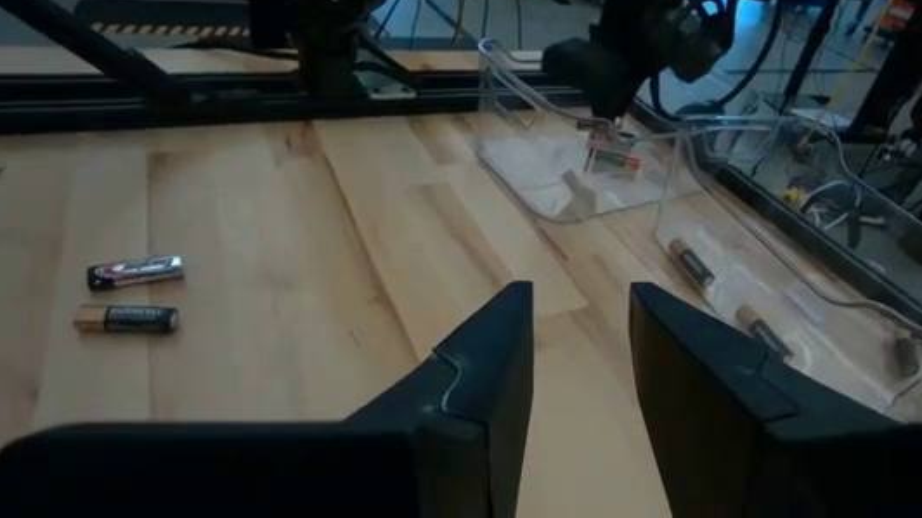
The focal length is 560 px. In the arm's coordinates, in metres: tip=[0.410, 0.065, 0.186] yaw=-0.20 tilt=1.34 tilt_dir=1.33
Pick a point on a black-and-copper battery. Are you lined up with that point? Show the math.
Black-and-copper battery: pixel (116, 319)
Spot straight below the gripper: below the picture
Offset right in the picture ≈ -0.213 m
Offset up in the picture ≈ 0.145 m
Picture right, in the arm's axes = (cos(yaw), sin(yaw)) = (cos(-0.20), sin(-0.20)) = (0.980, -0.199)
Picture up, in the arm's axes = (-sin(yaw), cos(yaw)) = (0.199, 0.980)
Move = offset right × picture right + offset up × picture up = -0.213 × (0.980, -0.199) + 0.145 × (0.199, 0.980) = (-0.180, 0.184) m
Goal = tip + move = (0.410, 0.065) + (-0.180, 0.184) = (0.230, 0.249) m
Length of the move = √((-0.180)² + 0.184²) = 0.257 m
Lined up (within 0.02 m)? 0.257 ≥ 0.02, so no
